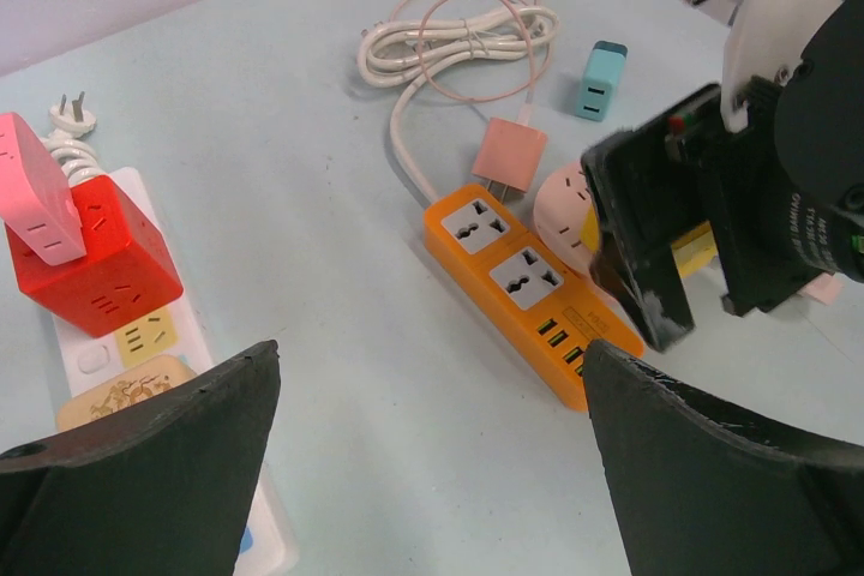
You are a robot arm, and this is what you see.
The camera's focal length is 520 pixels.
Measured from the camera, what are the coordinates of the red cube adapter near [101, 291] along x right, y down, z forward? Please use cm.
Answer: (-18.4, 0.1, 28.1)
